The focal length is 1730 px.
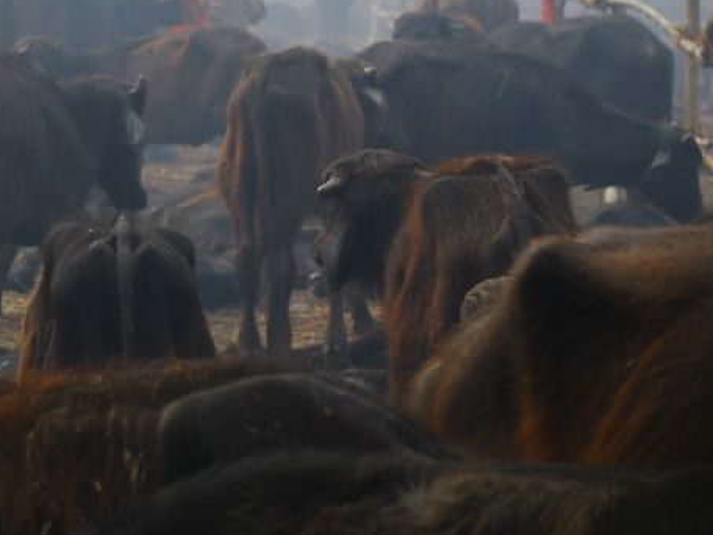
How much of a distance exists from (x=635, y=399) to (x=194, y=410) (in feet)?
3.07

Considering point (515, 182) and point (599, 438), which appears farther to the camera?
point (515, 182)

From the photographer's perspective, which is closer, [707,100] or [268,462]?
[268,462]

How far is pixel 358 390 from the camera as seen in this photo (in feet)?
13.7

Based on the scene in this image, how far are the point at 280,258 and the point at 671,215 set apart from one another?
287 centimetres

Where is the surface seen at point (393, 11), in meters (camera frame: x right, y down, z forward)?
(0.64, -4.46, 30.17)

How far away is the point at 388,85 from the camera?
10622 mm

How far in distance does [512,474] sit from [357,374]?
4.13 meters

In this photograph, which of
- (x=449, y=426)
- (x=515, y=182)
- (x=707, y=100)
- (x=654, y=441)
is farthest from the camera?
(x=707, y=100)

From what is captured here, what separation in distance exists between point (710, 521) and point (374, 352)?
19.1 ft

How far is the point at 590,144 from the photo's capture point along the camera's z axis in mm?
10793

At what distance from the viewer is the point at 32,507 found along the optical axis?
364cm

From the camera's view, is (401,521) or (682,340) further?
(682,340)

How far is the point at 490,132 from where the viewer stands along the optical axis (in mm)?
10609

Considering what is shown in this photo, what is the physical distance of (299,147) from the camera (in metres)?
9.24

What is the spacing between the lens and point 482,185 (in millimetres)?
6629

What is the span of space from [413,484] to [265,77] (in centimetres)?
619

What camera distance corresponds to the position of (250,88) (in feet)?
30.2

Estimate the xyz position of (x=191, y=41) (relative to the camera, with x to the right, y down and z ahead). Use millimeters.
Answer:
(-1287, -1767, 13403)

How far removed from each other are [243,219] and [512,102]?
216cm

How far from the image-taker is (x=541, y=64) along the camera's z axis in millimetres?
10868

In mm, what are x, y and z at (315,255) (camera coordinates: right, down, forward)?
(-185, -52, 7653)

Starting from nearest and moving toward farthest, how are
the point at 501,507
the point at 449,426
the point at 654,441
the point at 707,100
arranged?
the point at 501,507, the point at 654,441, the point at 449,426, the point at 707,100
